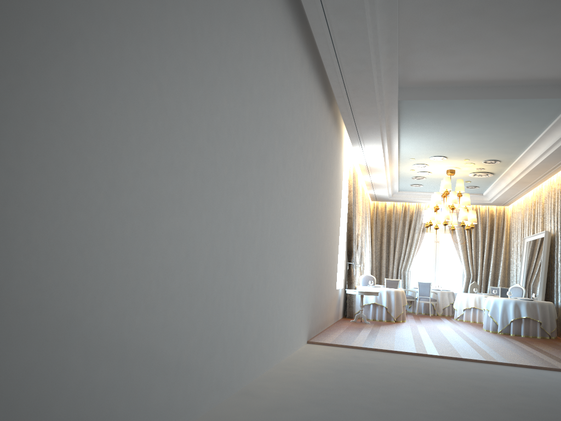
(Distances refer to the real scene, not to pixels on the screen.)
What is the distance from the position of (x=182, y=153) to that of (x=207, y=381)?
1.78 m

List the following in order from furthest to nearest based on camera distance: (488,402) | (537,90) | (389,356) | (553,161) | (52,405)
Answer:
(553,161) > (537,90) > (389,356) > (488,402) > (52,405)

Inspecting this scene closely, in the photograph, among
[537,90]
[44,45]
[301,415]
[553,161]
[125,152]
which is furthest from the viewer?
[553,161]

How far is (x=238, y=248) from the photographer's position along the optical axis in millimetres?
4315

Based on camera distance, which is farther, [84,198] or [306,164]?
[306,164]

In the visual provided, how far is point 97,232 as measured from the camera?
2297mm

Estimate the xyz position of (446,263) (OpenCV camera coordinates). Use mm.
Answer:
(8409, 2701, 24570)

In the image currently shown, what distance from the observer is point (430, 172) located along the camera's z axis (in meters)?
14.4

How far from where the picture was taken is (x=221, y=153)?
12.5 ft

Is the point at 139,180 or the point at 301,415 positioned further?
the point at 301,415

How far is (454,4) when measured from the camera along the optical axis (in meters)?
6.10

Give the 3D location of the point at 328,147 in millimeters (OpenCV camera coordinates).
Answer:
(902, -1190, 9137)

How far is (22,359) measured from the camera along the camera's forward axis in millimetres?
1869

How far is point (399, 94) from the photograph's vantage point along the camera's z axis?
8863 millimetres

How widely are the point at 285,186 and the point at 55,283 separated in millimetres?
4082

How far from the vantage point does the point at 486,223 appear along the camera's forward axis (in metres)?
18.1

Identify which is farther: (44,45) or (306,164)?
(306,164)

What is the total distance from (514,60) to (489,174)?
23.2 ft

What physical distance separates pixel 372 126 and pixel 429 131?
1.64m

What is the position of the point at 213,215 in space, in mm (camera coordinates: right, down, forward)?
(-509, 40, 3715)

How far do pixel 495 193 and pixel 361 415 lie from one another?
13.9 m

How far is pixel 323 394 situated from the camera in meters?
4.59

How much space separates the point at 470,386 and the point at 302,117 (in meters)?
3.96
